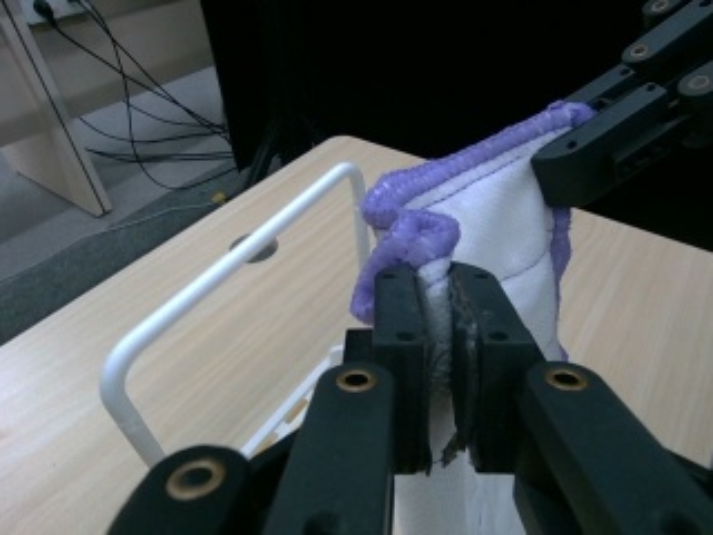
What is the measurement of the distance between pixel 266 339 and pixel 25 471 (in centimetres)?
18.0

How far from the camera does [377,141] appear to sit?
1.381 metres

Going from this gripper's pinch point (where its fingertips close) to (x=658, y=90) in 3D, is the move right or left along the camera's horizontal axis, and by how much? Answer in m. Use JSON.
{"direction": "right", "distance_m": 0.066}

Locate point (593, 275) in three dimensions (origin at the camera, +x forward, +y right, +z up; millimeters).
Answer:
(443, 226, -7)

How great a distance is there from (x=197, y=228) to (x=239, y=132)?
3.413 ft

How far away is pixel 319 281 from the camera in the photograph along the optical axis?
1.509 feet

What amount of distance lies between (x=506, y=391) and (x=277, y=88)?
1.458 metres

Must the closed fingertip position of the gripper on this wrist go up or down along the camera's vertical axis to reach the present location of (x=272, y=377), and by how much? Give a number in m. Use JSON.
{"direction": "down", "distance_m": 0.079}

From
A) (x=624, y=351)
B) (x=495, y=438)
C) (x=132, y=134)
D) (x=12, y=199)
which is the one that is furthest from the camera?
(x=132, y=134)

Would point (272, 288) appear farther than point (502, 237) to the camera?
Yes

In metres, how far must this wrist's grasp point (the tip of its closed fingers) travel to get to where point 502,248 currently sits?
0.036

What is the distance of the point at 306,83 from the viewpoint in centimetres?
144.0

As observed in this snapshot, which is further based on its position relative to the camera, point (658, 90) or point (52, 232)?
point (52, 232)

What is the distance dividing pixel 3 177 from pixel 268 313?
1.906 m

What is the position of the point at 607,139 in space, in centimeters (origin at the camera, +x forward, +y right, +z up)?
(13.1, 7.1, 3.6)

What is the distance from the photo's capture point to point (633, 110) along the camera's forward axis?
0.129m

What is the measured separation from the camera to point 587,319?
405mm

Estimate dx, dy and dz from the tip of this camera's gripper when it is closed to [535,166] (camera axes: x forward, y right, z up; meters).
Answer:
(0.026, 0.035, 0.037)

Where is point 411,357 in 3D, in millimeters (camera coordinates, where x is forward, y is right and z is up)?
(69, 8, -13)

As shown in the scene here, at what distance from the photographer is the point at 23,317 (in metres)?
1.328

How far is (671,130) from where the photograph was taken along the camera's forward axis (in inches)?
5.09

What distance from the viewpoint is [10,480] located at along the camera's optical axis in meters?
0.334

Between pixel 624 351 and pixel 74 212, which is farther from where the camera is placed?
pixel 74 212

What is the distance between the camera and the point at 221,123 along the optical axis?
6.594 feet

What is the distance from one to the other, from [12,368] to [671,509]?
1.562ft

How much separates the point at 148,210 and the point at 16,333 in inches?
21.33

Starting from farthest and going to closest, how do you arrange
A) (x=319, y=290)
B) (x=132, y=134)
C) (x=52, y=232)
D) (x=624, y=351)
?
(x=132, y=134) → (x=52, y=232) → (x=319, y=290) → (x=624, y=351)
